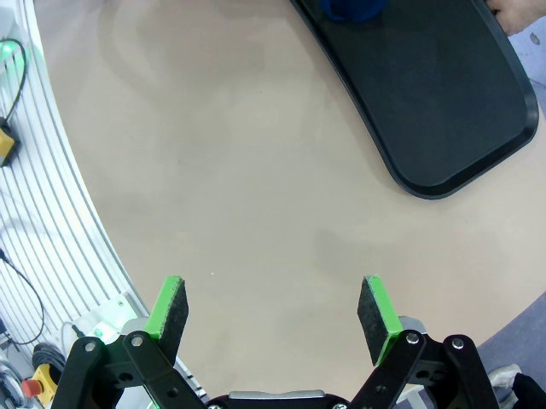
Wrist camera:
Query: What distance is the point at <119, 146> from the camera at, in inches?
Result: 12.7 in
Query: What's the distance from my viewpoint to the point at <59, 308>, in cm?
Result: 49.0 cm
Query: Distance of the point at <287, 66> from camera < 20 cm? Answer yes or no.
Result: No
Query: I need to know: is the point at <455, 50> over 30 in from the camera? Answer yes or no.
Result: No
